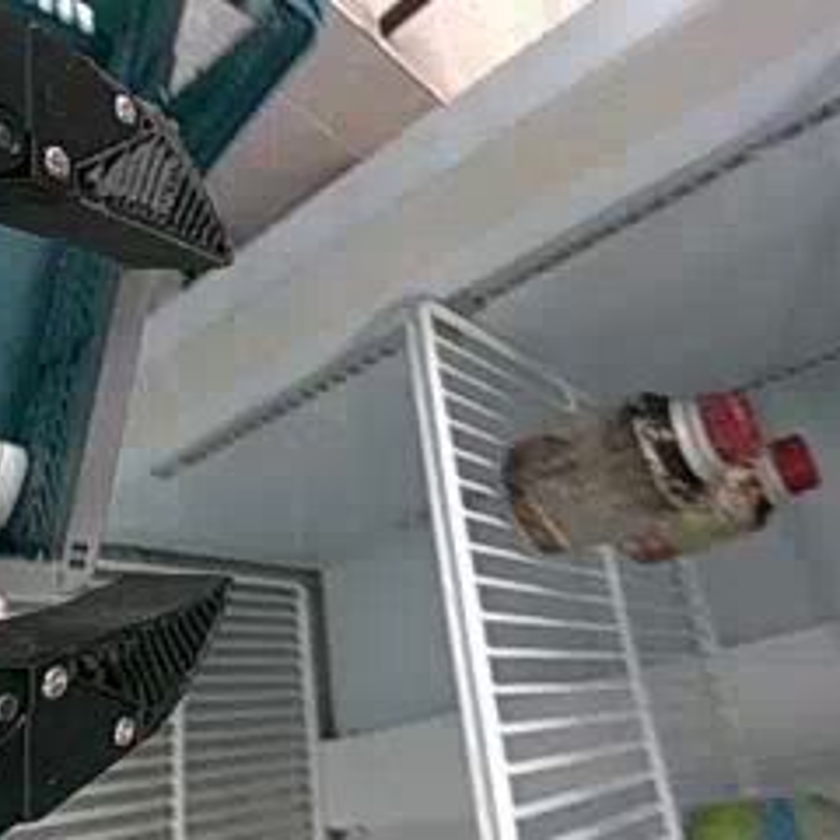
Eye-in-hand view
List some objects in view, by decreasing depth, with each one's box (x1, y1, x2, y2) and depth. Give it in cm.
brown bottle red cap: [770, 434, 822, 497], 46.7 cm
brown bottle red cap: [696, 392, 763, 466], 35.9 cm

